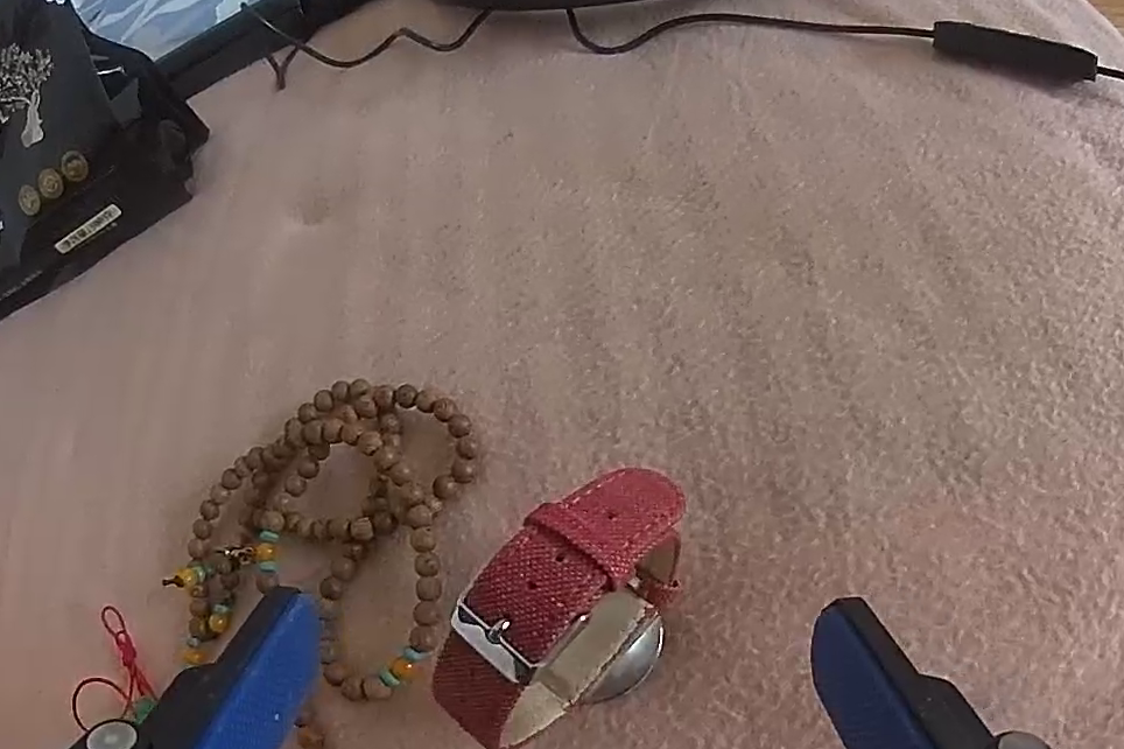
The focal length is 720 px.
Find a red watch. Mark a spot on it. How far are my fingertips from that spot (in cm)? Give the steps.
Where the fingertips would meet: at (562, 596), depth ≈ 12.9 cm
Red watch: at (560, 623), depth ≈ 11.5 cm
Forward = object depth - fingertip depth = 11.5 - 12.9 = -1.4 cm
Right of the fingertips ≈ -0.1 cm
Down from the fingertips ≈ 0.1 cm
Total distance = √(forward² + right² + down²) = √((-1.4)² + (-0.1)² + 0.1²) = 1.4 cm
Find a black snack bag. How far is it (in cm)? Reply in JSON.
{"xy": [28, 145], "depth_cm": 27.0}
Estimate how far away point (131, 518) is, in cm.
22.2
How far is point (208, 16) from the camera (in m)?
0.493
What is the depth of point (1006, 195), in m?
0.190
